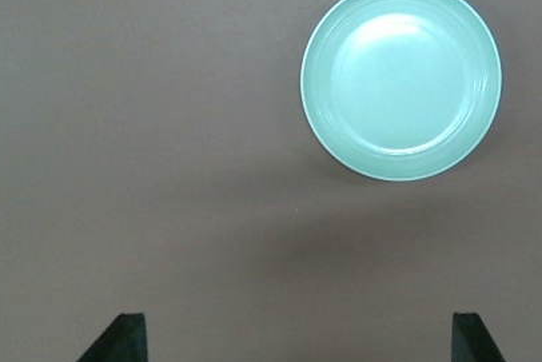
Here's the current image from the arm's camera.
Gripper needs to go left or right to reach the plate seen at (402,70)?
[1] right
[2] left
1
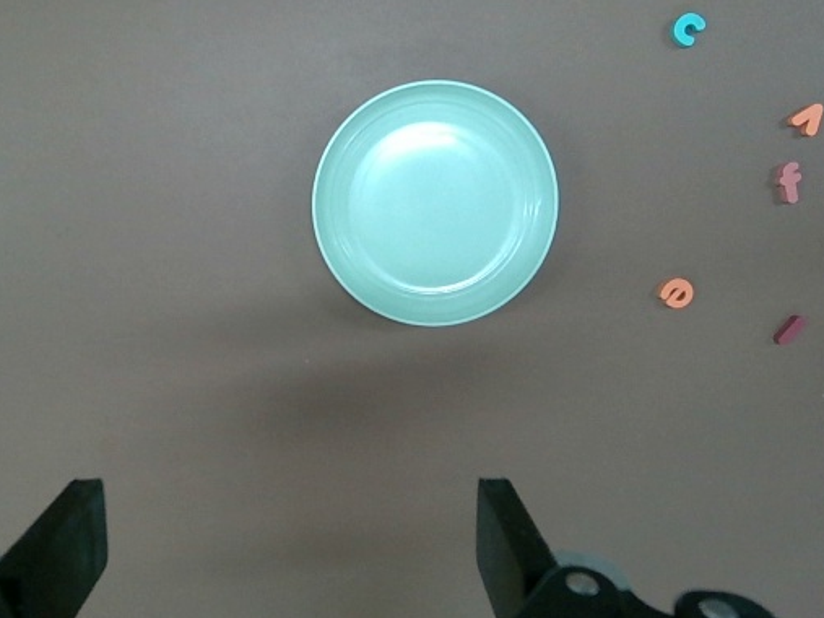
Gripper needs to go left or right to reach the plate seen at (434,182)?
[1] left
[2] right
2
